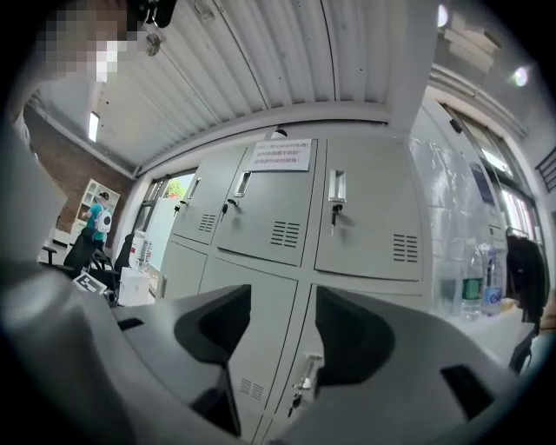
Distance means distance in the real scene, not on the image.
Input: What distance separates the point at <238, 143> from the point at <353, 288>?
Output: Approximately 1.750 m.
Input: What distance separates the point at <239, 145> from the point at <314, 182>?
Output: Approximately 0.409 m.
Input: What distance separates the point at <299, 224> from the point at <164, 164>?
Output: Approximately 3.157 m.
